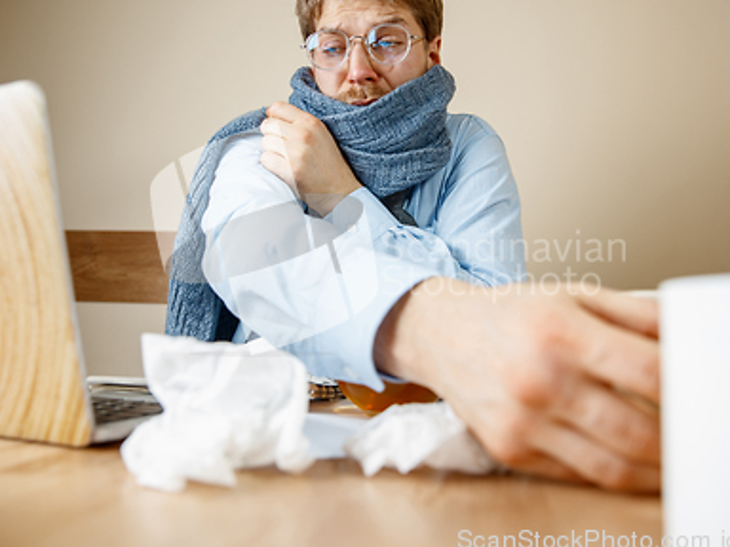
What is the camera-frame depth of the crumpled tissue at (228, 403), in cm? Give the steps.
Edges: (121, 455), (312, 455)
Actual span across the line of sight ≈ 8.2 cm
Span in the image = 312 - 121 = 191 px
Focal length ≈ 590 px
Depth = focal length × actual span / span in the image = 590 × 8.2 / 191 = 25.3 cm
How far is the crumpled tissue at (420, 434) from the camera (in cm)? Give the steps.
Edges: (344, 449), (482, 447)
Actual span across the line of sight ≈ 5.9 cm
Span in the image = √((482 - 344)² + (449 - 447)²) = 138 px
Depth = focal length × actual span / span in the image = 590 × 5.9 / 138 = 25.2 cm
